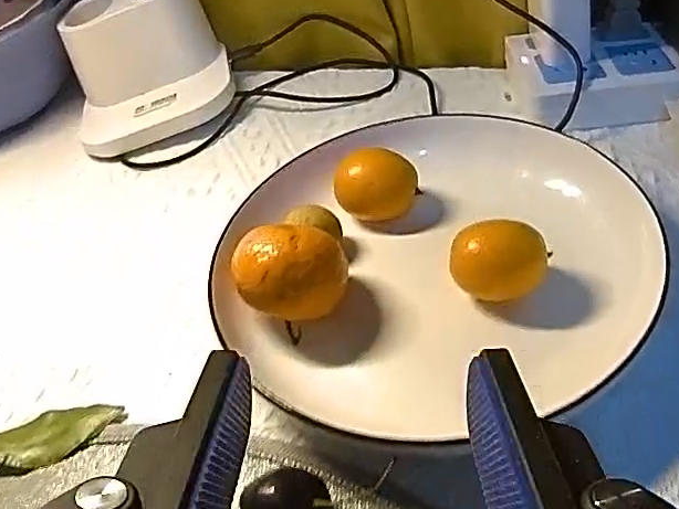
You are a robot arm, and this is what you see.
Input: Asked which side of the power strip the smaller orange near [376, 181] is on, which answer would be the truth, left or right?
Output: left
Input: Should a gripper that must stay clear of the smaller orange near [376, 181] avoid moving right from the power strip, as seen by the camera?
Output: no
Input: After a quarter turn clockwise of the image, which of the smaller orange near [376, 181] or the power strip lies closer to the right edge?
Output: the power strip
